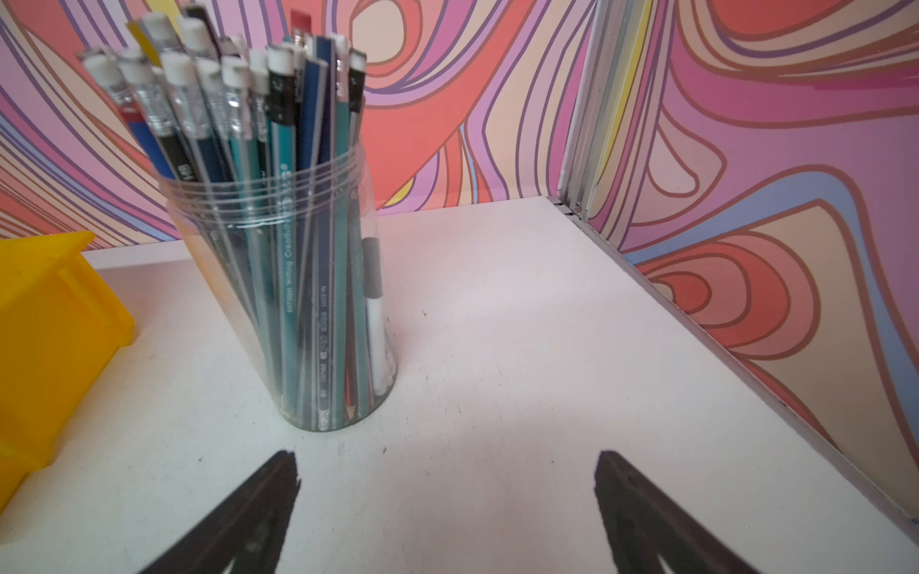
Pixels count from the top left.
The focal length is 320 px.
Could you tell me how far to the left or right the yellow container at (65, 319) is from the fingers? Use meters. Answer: Roughly 0.243 meters left.
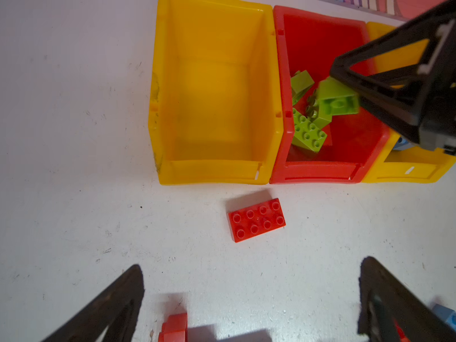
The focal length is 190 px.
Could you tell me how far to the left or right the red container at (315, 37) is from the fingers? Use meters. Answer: Roughly 0.103 meters right.
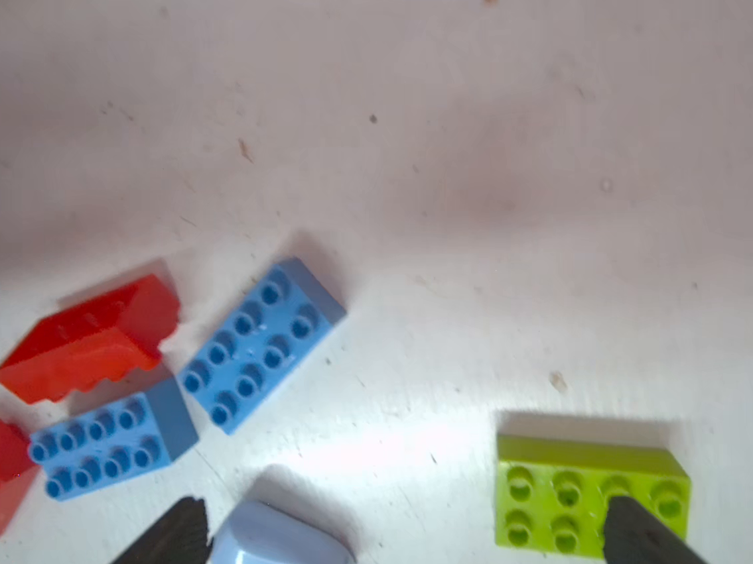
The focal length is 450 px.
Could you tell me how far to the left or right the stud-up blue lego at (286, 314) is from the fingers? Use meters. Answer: Roughly 0.041 meters left.
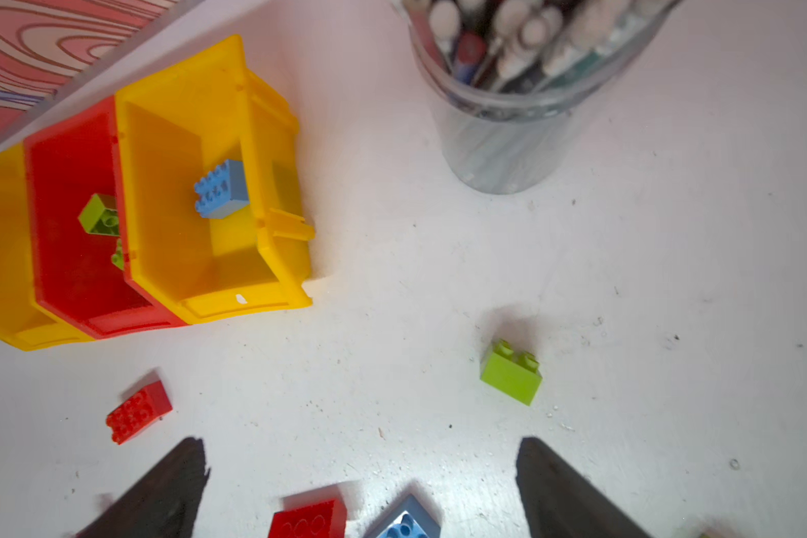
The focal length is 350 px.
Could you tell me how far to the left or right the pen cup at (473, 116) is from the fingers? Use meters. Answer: Roughly 0.046 meters right.
